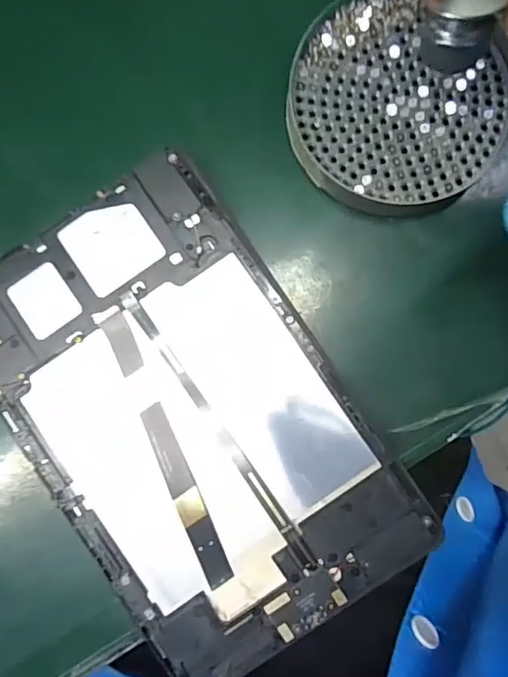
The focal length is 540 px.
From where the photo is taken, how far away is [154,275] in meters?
0.280

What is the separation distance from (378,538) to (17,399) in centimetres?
19.4

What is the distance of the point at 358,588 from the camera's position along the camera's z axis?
0.264 m

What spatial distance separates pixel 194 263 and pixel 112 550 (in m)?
0.150

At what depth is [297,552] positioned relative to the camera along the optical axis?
0.265 meters

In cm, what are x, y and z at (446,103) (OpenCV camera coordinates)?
(9.9, -12.2, 29.1)

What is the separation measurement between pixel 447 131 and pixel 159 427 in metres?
0.212

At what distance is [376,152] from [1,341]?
0.712 feet

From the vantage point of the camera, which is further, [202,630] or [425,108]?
[425,108]

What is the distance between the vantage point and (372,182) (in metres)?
0.286

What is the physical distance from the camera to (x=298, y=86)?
29.1cm

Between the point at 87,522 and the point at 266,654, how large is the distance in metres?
0.110

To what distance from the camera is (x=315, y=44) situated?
291mm

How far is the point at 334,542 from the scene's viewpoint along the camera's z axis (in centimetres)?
26.5

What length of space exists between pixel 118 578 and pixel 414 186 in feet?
0.819

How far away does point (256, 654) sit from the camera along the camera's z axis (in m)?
0.261

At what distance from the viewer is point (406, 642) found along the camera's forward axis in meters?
0.325

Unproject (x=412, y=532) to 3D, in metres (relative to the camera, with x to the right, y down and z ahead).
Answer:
(0.078, 0.095, 0.266)

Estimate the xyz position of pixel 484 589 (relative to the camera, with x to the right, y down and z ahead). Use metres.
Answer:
(0.149, 0.163, 0.351)

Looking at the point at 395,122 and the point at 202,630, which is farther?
the point at 395,122
